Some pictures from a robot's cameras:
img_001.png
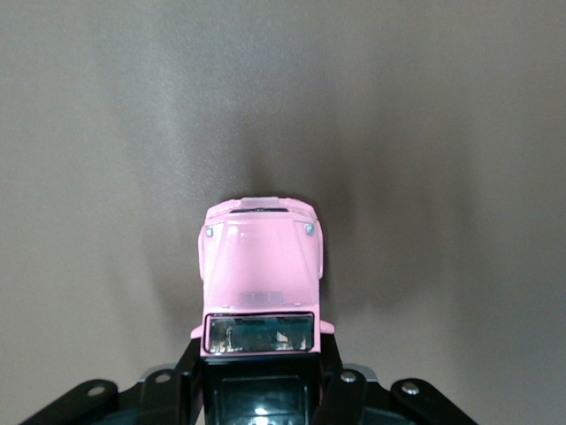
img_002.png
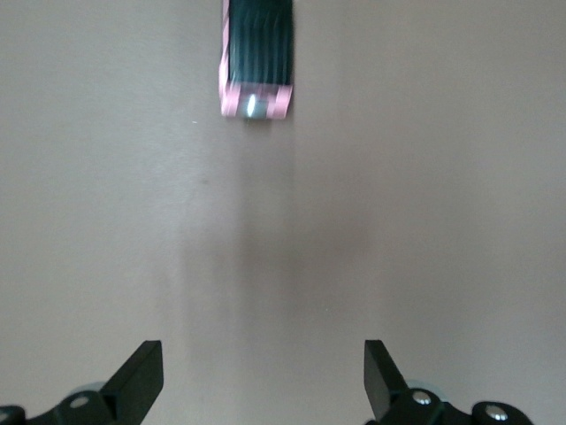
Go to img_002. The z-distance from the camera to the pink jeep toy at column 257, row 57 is 9.8 inches.
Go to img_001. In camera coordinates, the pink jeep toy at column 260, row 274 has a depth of 4.7 inches.
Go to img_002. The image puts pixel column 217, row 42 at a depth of 10.2 inches.
